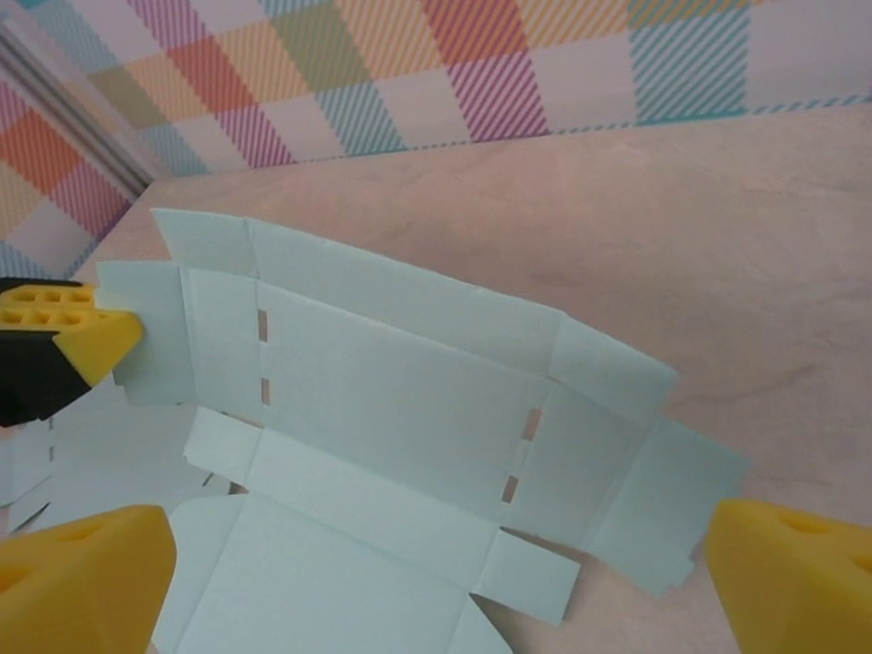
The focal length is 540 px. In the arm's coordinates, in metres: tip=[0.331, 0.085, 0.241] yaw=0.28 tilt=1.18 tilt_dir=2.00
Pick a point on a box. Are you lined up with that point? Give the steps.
Box: pixel (395, 395)
Spot straight below the gripper: below the image
Gap right in the image ≈ -0.062 m
Gap up in the image ≈ 0.110 m
Image right, in the arm's axes = (cos(yaw), sin(yaw)) = (cos(0.28), sin(0.28)) = (0.961, 0.276)
Image up, in the arm's axes = (-sin(yaw), cos(yaw)) = (-0.276, 0.961)
Move = gap right × image right + gap up × image up = -0.062 × (0.961, 0.276) + 0.110 × (-0.276, 0.961) = (-0.090, 0.089) m
Goal = tip + move = (0.331, 0.085) + (-0.090, 0.089) = (0.241, 0.174) m
Distance to move = √((-0.090)² + 0.089²) = 0.127 m
Lined up (within 0.02 m)? 0.127 ≥ 0.02, so no
